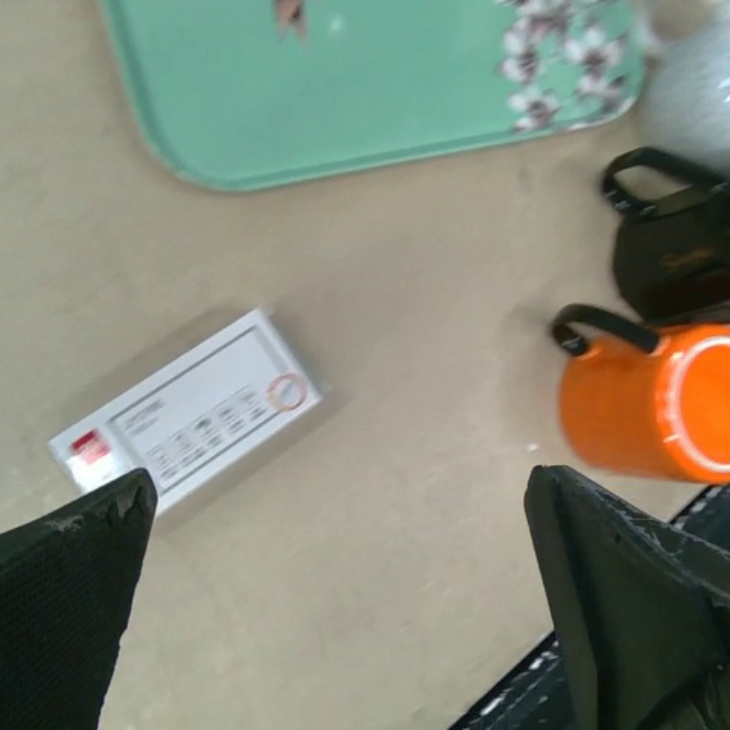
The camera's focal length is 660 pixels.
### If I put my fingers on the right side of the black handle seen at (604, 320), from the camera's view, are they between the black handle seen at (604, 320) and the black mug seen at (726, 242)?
yes

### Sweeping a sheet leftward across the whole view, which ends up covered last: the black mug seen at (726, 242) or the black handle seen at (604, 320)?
the black handle

